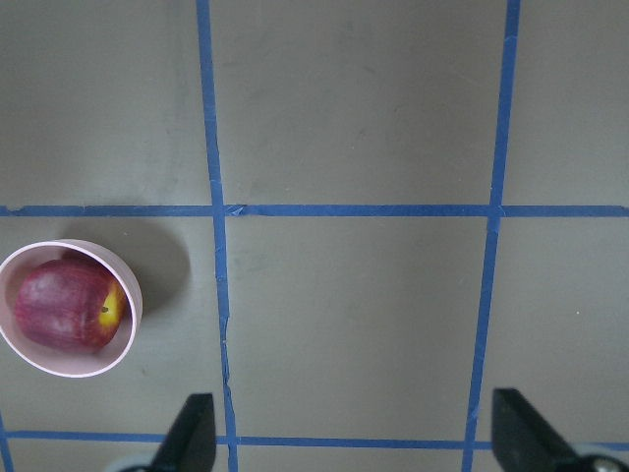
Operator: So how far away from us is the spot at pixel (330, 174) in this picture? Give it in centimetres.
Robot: 38.2 cm
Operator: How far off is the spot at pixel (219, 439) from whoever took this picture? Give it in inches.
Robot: 18.1 in
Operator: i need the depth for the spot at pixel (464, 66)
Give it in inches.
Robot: 14.0 in
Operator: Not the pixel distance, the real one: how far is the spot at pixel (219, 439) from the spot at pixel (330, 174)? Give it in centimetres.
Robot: 28.9 cm
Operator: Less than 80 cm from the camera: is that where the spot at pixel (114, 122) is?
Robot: yes
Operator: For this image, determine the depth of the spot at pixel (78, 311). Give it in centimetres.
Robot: 35.7 cm
